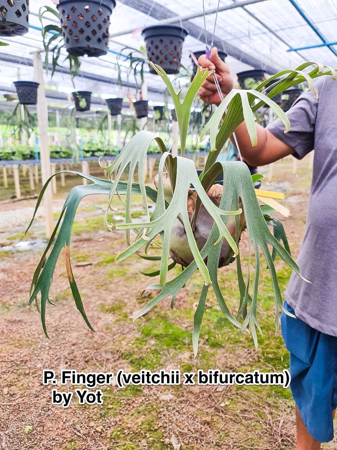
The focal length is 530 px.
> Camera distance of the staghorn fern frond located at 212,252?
Approx. 1.131 meters.
